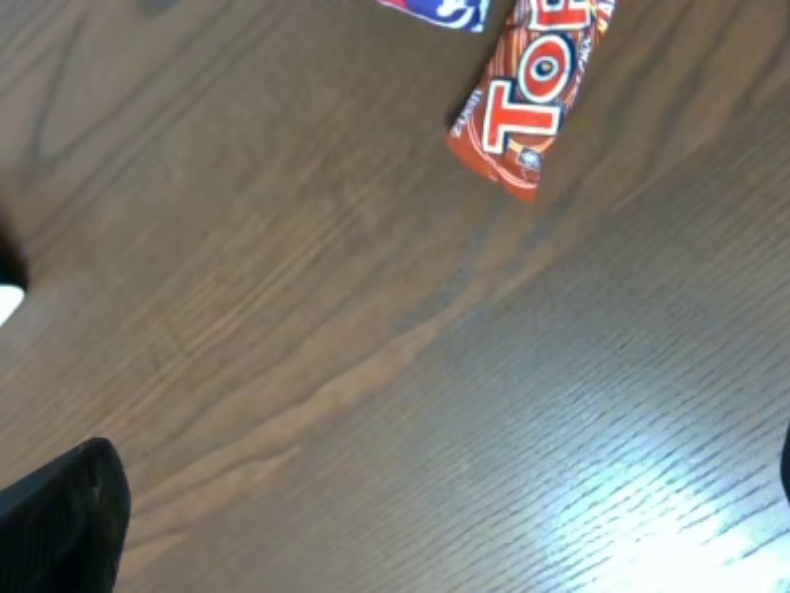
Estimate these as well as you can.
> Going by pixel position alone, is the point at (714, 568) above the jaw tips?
no
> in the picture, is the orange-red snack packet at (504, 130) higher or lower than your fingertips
higher
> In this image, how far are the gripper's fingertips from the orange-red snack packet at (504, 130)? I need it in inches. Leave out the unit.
9
